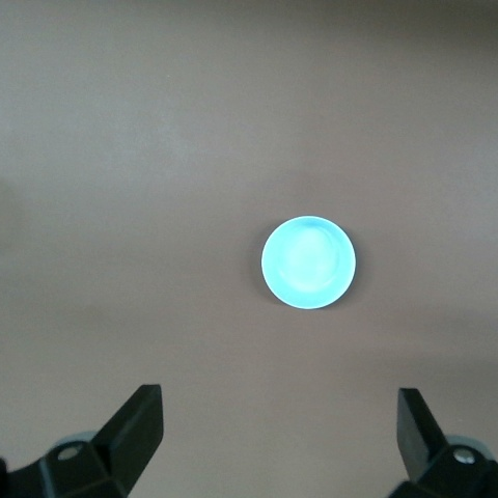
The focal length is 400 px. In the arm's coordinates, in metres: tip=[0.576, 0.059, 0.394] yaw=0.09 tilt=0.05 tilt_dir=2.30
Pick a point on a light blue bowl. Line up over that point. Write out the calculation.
Light blue bowl: pixel (308, 258)
Spot straight below the gripper: (308, 272)
Gap right in the picture ≈ 0.001 m
Gap up in the picture ≈ 0.019 m
Picture right, in the arm's axes = (cos(yaw), sin(yaw)) = (cos(0.09), sin(0.09)) = (0.996, 0.090)
Picture up, in the arm's axes = (-sin(yaw), cos(yaw)) = (-0.090, 0.996)
Move = gap right × picture right + gap up × picture up = 0.001 × (0.996, 0.090) + 0.019 × (-0.090, 0.996) = (-0.001, 0.019) m
Target = tip + move = (0.576, 0.059) + (-0.001, 0.019) = (0.575, 0.078) m
Distance to move = √((-0.001)² + 0.019²) = 0.019 m
Lined up to begin with (within 0.02 m)? 0.019 < 0.02, so yes
